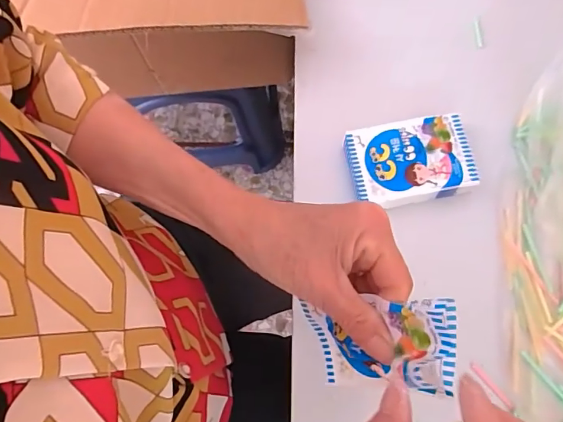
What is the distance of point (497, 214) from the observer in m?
0.403

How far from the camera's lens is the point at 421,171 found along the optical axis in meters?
0.397

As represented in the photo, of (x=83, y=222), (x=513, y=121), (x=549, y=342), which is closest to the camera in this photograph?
(x=83, y=222)

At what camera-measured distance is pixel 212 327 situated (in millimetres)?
445

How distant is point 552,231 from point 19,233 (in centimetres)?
40.2

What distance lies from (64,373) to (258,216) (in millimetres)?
125

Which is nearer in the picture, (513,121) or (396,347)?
(396,347)

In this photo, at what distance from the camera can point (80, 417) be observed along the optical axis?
22.1cm

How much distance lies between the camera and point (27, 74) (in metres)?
0.284

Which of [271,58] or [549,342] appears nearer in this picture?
[549,342]

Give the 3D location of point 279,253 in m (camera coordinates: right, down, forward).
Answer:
(-0.001, 0.024, 0.251)

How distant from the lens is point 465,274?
0.388 m

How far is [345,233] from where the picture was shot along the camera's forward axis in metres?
0.251

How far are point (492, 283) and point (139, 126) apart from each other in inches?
12.31

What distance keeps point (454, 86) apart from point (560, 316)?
0.742 ft

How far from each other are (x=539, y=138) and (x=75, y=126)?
395mm

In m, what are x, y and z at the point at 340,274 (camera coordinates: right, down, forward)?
(0.033, 0.035, 0.251)

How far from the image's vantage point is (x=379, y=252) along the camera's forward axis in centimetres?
25.1

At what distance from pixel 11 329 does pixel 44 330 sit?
0.015 m

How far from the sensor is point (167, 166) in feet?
0.930

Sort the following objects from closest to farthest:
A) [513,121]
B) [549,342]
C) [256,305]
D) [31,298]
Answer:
[31,298]
[549,342]
[513,121]
[256,305]

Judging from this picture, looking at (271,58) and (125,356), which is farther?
(271,58)

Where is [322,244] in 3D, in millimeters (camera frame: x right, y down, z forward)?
(23, 19, 252)
